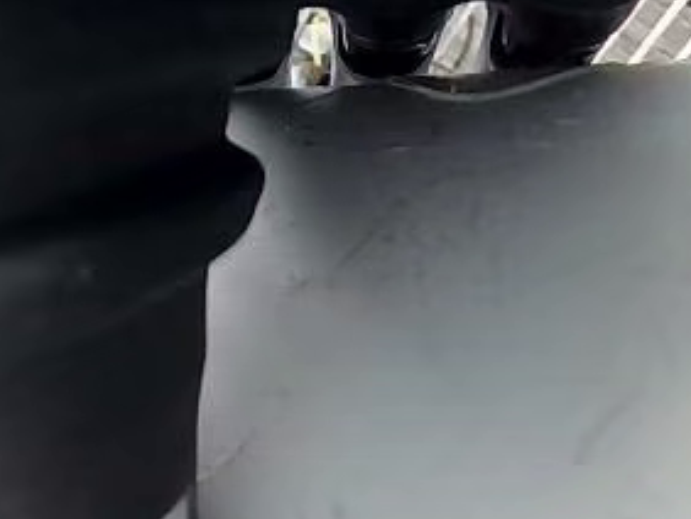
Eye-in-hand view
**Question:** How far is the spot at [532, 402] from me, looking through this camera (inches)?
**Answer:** ~3.5 in.

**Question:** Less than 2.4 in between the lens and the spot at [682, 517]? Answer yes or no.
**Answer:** No.

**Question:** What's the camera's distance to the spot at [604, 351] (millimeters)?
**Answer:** ~90 mm.

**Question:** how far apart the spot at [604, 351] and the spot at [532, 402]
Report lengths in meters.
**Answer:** ~0.010 m.

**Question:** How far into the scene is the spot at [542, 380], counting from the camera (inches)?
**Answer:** ~3.5 in.

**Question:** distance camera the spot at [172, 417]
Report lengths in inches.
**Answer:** ~2.6 in.

